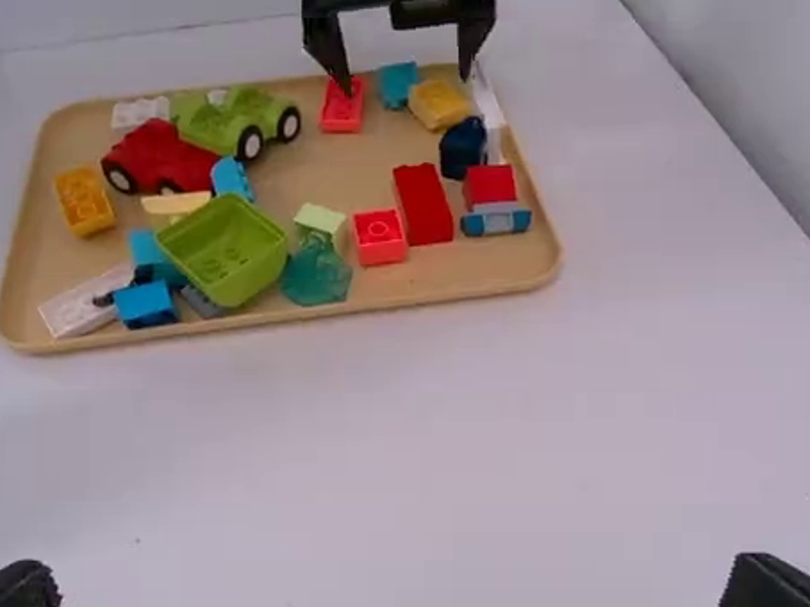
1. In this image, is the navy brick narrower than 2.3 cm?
No
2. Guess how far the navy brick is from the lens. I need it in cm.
52
